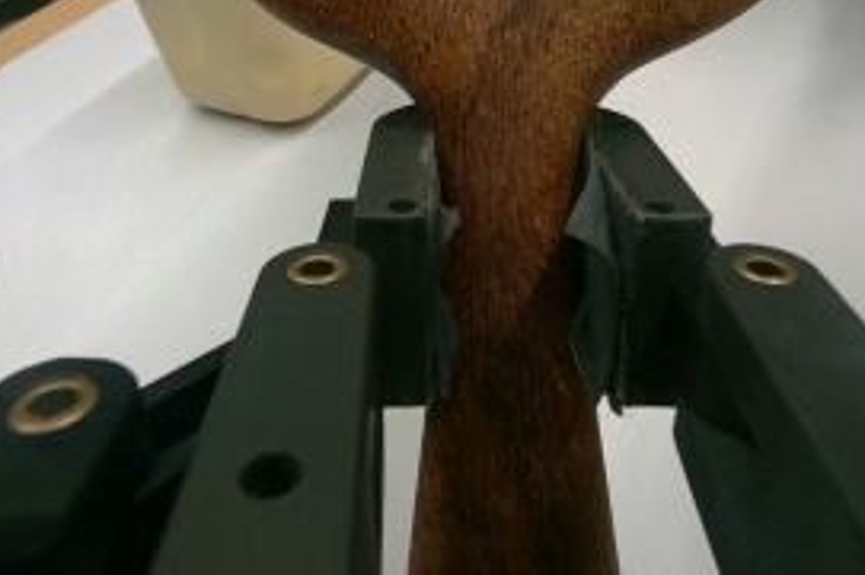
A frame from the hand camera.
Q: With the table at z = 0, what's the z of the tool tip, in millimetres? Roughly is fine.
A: 98 millimeters
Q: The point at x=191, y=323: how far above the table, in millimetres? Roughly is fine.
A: 0 millimeters
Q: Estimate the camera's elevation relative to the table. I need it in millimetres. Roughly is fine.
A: 174 millimeters
